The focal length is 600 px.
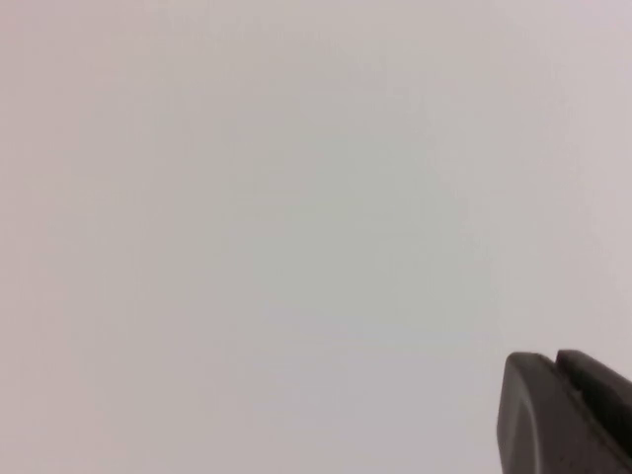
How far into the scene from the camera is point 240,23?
395 millimetres

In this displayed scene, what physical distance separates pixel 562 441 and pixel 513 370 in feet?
0.090

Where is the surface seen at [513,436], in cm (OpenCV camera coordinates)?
(3.4, 3.4, 10.7)

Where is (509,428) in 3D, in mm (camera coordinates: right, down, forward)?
(35, 34, 110)

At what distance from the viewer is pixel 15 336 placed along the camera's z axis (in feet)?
1.372

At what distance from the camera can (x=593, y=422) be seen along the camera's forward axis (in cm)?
8.7

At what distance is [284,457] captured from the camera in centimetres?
41.1

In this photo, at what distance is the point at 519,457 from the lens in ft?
0.335

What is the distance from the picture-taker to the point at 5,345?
0.418 metres

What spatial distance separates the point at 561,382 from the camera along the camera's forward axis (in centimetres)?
9.9

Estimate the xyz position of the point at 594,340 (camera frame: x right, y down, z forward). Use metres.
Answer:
(0.183, 0.064, 0.401)

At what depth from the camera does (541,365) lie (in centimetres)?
10.6

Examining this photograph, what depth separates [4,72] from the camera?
404mm
